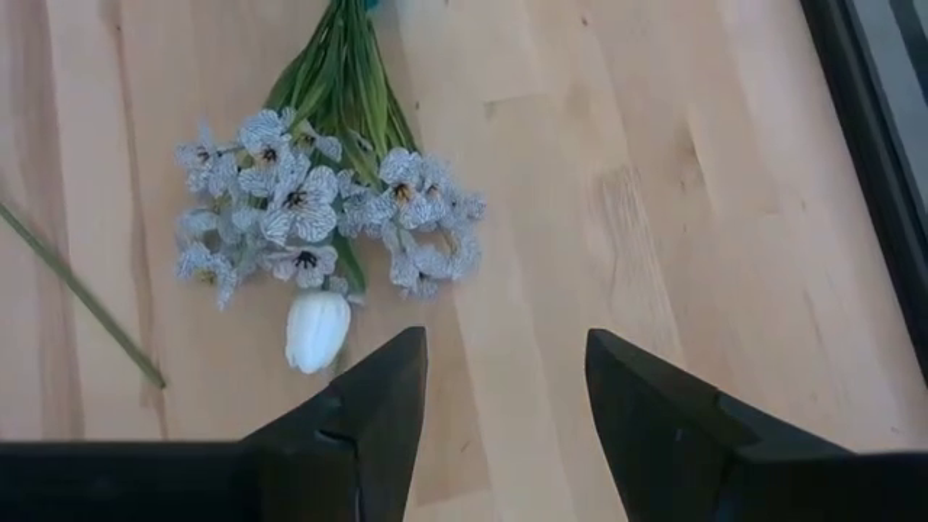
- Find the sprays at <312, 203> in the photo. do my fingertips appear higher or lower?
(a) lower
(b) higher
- (a) lower
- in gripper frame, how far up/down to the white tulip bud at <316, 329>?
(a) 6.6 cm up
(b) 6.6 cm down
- (b) 6.6 cm down
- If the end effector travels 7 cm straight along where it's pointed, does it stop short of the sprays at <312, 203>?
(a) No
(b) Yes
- (b) Yes
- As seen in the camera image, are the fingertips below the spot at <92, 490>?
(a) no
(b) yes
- (a) no
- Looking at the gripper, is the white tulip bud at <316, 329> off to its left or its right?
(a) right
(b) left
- (b) left
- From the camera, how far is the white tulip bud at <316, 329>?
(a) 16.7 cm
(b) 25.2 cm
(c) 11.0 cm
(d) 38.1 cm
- (b) 25.2 cm
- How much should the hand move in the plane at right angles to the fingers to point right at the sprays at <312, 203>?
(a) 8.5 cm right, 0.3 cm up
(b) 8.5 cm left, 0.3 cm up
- (b) 8.5 cm left, 0.3 cm up
